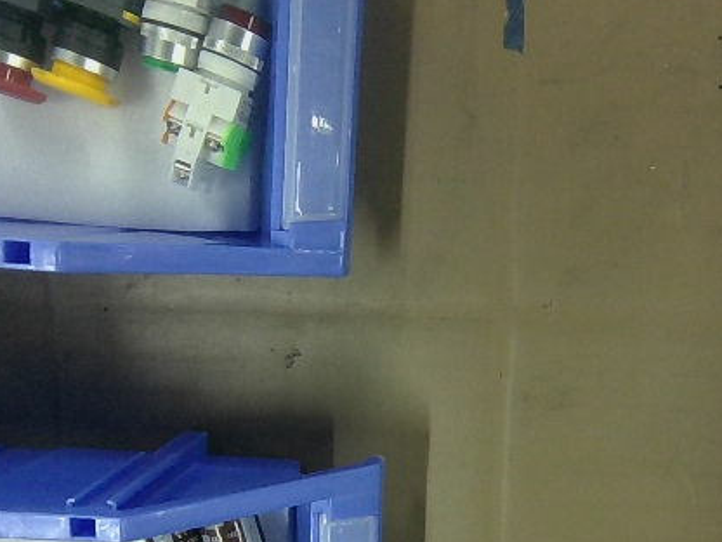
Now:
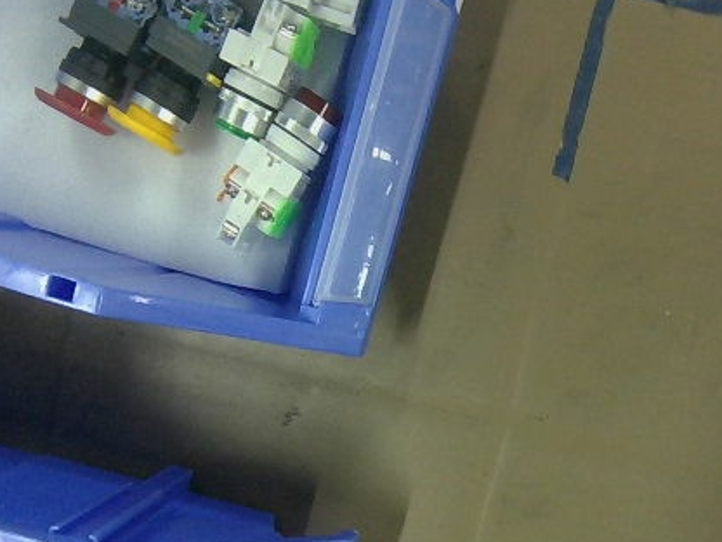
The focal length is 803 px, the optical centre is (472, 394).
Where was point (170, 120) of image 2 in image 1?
[98, 70]
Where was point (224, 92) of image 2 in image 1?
[145, 27]
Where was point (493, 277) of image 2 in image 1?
[465, 168]
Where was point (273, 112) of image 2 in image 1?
[199, 37]
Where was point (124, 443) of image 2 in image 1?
[134, 420]
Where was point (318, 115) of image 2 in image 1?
[245, 30]
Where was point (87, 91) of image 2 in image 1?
[7, 58]
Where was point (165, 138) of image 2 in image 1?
[97, 89]
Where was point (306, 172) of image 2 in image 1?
[246, 93]
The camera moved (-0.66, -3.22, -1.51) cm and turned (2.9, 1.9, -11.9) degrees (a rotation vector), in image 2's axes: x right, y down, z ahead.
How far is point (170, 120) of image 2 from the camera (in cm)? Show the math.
Match in image 1: (98, 70)
Lens distortion: small
Corrected for the turn = (98, 70) rotated by (-2.9, -1.9, 11.9) degrees = (144, 40)
Shift in y = 40 - 120 = -80 px
Pixels from centre = 40 - 394 = -354 px
Depth = (focal length × move down - pixels from centre × move ahead) / shift = (803 × (-3.22) - (-354) × (-1.51)) / (-80) = (-2585.66 - 534.54) / (-80) = -3120.2 / (-80) = 39.0 cm
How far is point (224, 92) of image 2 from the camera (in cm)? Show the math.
Match in image 1: (145, 27)
Lens distortion: small
Corrected for the turn = (145, 27) rotated by (-2.9, -1.9, 11.9) degrees = (200, 10)
Shift in y = 10 - 92 = -82 px
Pixels from centre = 10 - 394 = -384 px
Depth = (focal length × move down - pixels from centre × move ahead) / shift = (803 × (-3.22) - (-384) × (-1.51)) / (-82) = (-2585.66 - 579.84) / (-82) = -3165.5 / (-82) = 38.6 cm
